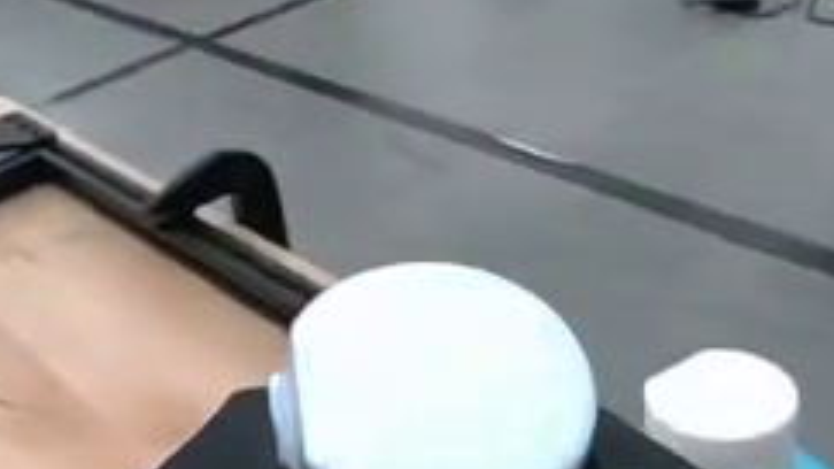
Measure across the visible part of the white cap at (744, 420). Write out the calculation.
Actual span ≈ 2.6 cm
Opposite edges: (666, 372), (794, 452)
Apparent span = √((794 - 666)² + (452 - 372)²) = 151 px
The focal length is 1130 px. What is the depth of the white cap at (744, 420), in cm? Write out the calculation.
Depth = focal length · actual span / apparent span = 1130 · 2.6 / 151 = 19.5 cm
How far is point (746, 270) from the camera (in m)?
2.06
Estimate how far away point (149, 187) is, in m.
0.66
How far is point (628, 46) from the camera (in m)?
3.02
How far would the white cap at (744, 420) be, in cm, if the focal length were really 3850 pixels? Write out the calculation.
Depth = focal length · actual span / apparent span = 3850 · 2.6 / 151 = 66.3 cm
